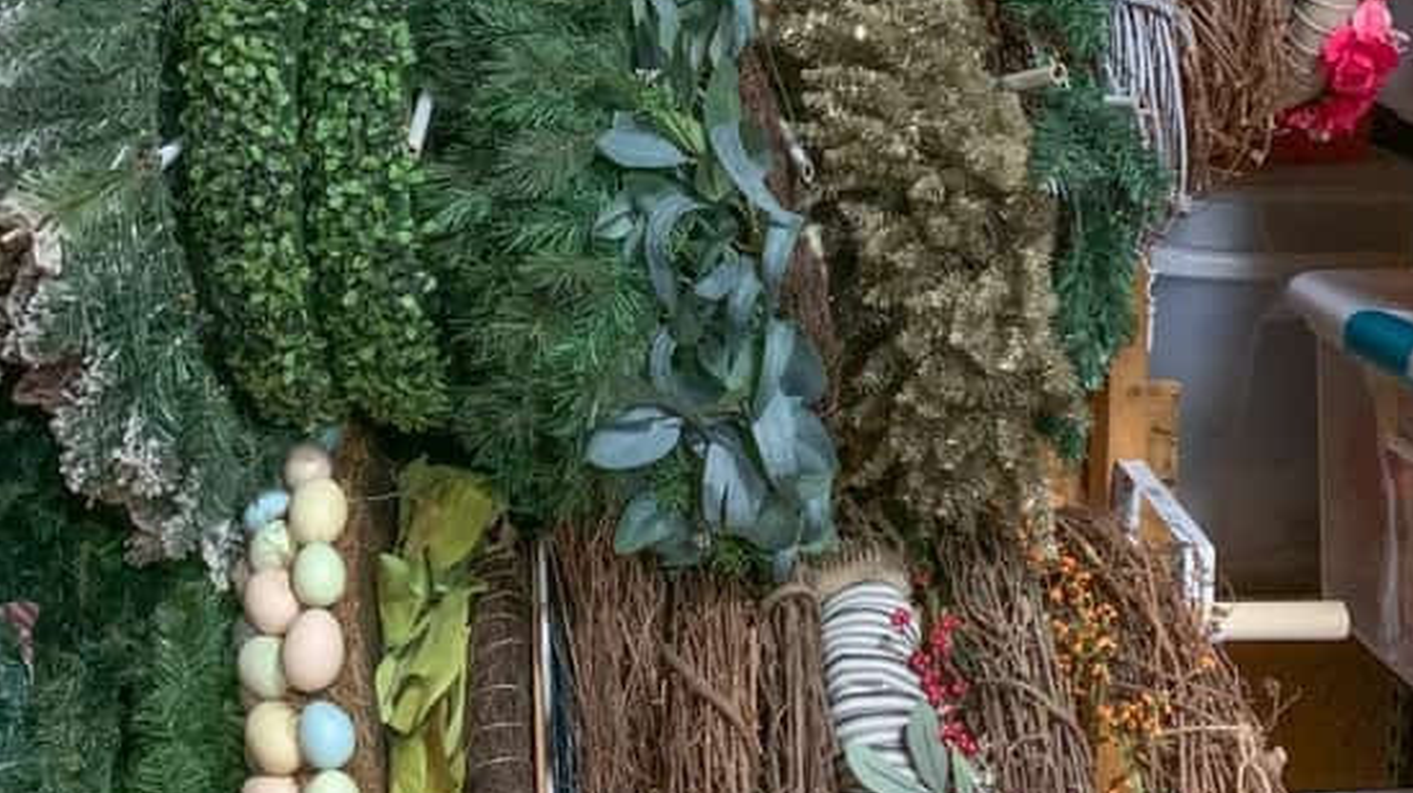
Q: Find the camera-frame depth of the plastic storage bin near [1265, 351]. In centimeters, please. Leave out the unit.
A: 209.1
